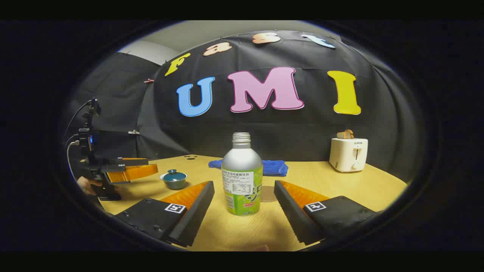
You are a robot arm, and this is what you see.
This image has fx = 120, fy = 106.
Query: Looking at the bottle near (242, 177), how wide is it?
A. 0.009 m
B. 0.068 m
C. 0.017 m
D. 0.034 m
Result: B
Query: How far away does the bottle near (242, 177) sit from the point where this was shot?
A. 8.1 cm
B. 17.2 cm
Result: B
